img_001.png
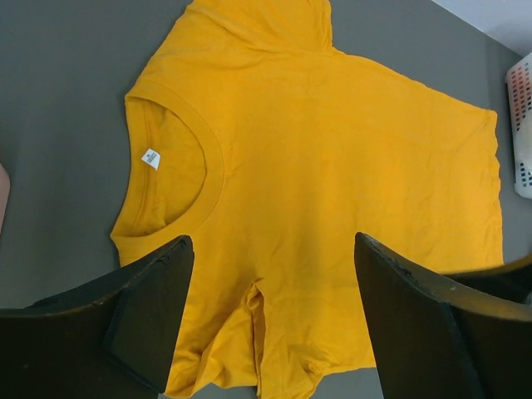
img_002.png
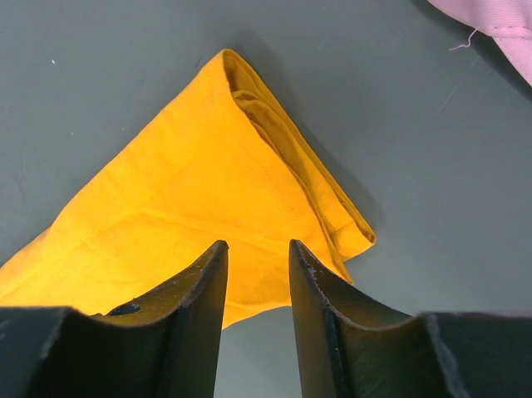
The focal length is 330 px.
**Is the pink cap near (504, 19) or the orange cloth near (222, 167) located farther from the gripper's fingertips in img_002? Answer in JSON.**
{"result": "pink cap"}

